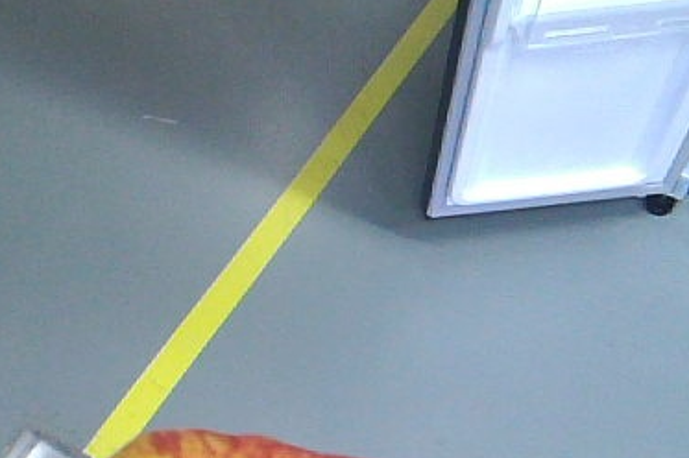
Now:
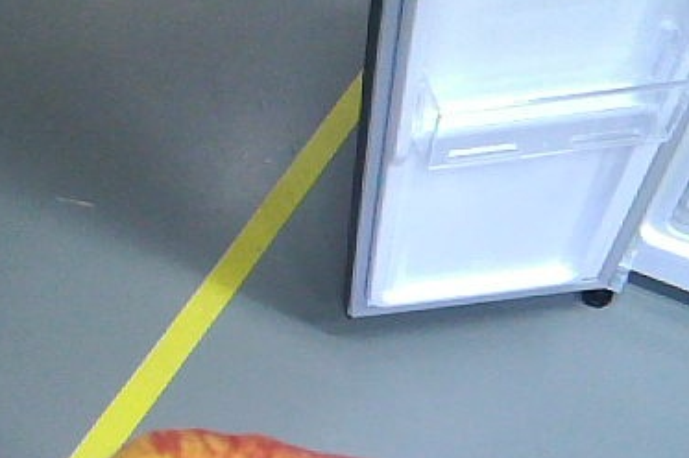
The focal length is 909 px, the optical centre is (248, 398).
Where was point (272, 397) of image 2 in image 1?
[354, 292]
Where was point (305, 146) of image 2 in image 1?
[377, 69]
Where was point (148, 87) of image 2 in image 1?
[224, 16]
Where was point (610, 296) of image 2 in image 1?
[672, 204]
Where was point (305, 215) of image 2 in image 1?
[379, 130]
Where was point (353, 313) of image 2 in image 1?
[432, 213]
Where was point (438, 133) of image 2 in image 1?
[537, 17]
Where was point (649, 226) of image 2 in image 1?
out of view
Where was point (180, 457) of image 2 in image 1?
moved
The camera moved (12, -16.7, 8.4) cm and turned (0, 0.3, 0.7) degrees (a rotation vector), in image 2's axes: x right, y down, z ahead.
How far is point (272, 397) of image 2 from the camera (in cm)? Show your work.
Same point in image 1: (354, 292)
Lens distortion: small
Corrected for the turn = (354, 292) rotated by (0, -0.3, -0.7) degrees = (348, 291)
Parallax in y = 291 - 397 = -106 px
Pixels from centre = 291 - 398 = -107 px
Depth = (focal length · move down - pixels from centre · move ahead) / parallax = (909 · (-16.7) - (-107) · 8.4) / (-106) = (-15180.3 - (-898.8)) / (-106) = -14281.5 / (-106) = 134.7 cm
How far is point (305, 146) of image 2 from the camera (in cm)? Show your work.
Same point in image 1: (377, 69)
Lens distortion: small
Corrected for the turn = (377, 69) rotated by (0, -0.3, -0.7) degrees = (368, 68)
Parallax in y = 68 - 146 = -78 px
Pixels from centre = 68 - 398 = -330 px
Depth = (focal length · move down - pixels from centre · move ahead) / parallax = (909 · (-16.7) - (-330) · 8.4) / (-78) = (-15180.3 - (-2772)) / (-78) = -12408.3 / (-78) = 159.1 cm
